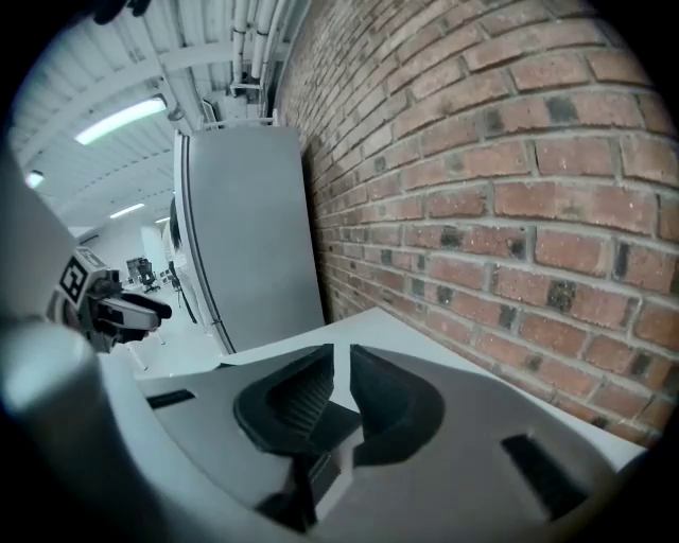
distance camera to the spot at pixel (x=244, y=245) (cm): 60.6
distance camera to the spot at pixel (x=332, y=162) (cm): 54.8
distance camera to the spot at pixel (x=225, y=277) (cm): 58.7
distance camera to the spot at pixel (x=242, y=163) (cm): 53.2
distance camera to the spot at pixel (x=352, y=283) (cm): 62.1
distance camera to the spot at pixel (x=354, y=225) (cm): 52.1
